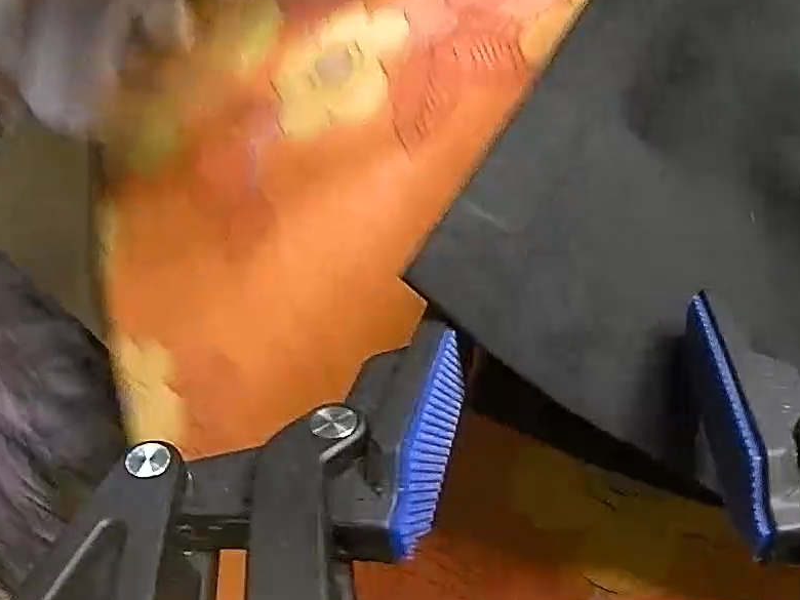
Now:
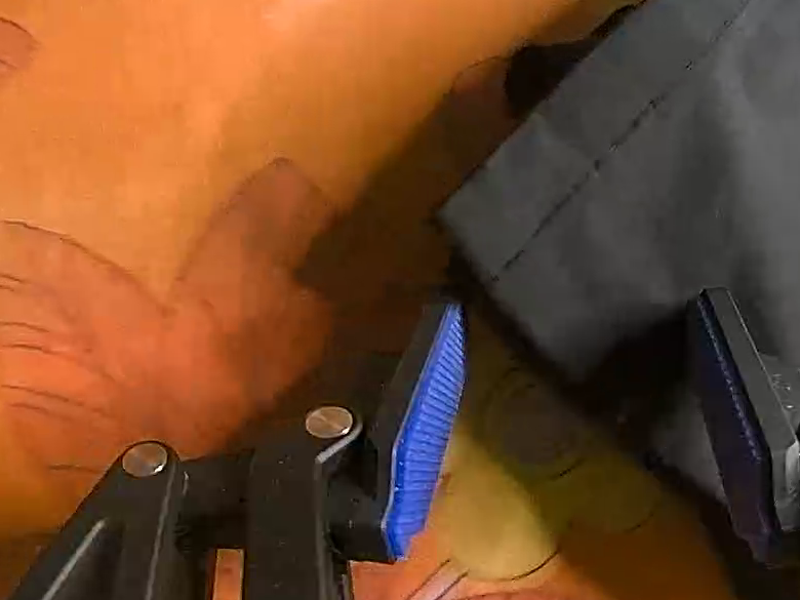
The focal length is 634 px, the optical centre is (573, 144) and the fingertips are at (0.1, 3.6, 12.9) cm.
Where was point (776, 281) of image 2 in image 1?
[745, 274]
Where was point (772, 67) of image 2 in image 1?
[669, 103]
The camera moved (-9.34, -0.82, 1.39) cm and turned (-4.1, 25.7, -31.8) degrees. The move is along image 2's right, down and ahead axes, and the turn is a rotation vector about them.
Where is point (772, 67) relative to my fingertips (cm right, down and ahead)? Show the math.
Same point in image 1: (669, 103)
Lens distortion: small
Without the rotation = (669, 103) rotated by (4.1, -25.7, 31.8) degrees = (414, 36)
Shift in x = 414 - 772 = -358 px
Pixels from centre = 414 - 573 = -159 px
Depth = (focal length * move right - pixels from centre * move ahead) / shift = (634 * (-9.34) - (-159) * 1.39) / (-358) = (-5921.56 - (-221.01)) / (-358) = -5700.55 / (-358) = 15.9 cm
Right of the camera ≈ 5.2 cm
Down from the camera ≈ -2.0 cm
Offset = (right, down, depth) - fingertips = (5.2, -2.0, 15.9) - (0.1, 3.6, 12.9) = (5.1, -5.6, 3.0) cm
Between the fingers? no
